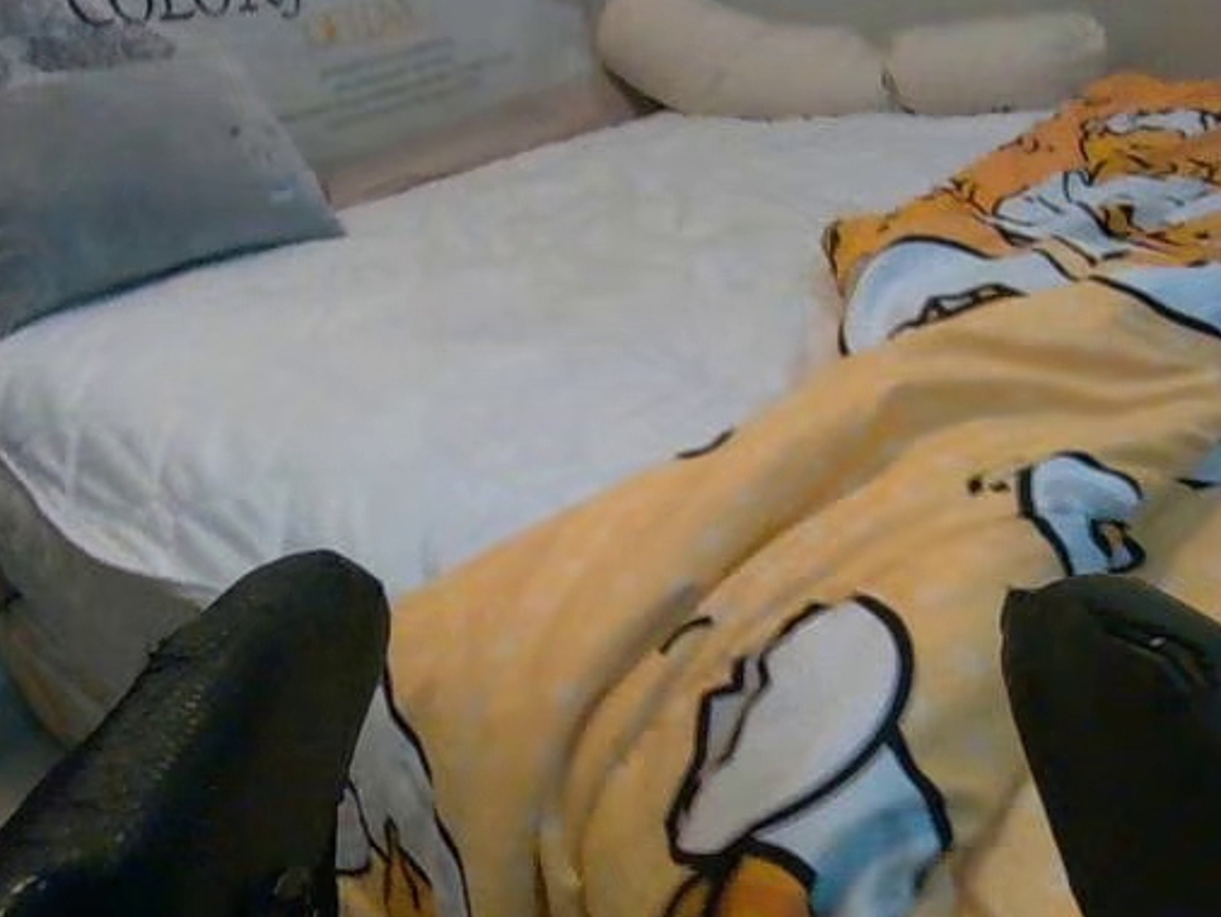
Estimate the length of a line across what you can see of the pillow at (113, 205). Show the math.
Real size ~ 21.8 cm
Edges: (75, 74), (136, 280)
Apparent size = sqrt((136 - 75)**2 + (280 - 74)**2) = 215 px
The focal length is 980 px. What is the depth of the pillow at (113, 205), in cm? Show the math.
Depth = focal length * real size / apparent size = 980 * 21.8 / 215 = 99.4 cm
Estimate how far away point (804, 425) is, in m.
0.456
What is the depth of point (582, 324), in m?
0.752
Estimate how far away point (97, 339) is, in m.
0.845
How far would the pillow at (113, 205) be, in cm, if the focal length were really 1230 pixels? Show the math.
Depth = focal length * real size / apparent size = 1230 * 21.8 / 215 = 124.7 cm
